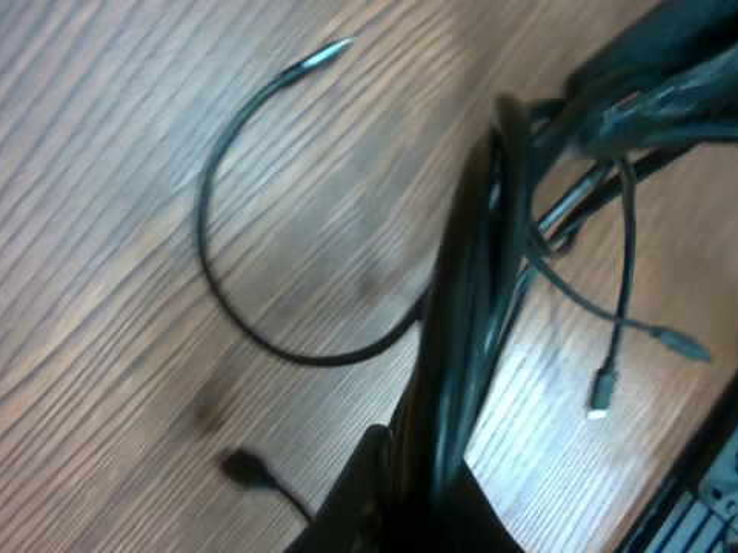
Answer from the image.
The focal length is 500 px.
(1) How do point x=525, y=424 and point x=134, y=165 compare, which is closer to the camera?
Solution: Point x=134, y=165
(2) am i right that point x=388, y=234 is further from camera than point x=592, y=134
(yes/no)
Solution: Yes
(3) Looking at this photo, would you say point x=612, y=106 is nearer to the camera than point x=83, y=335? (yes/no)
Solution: Yes
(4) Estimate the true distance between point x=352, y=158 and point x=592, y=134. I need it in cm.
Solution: 17.0 centimetres
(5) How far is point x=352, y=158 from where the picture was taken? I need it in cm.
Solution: 27.3 centimetres
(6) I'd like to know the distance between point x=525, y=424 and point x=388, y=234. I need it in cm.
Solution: 15.1 centimetres
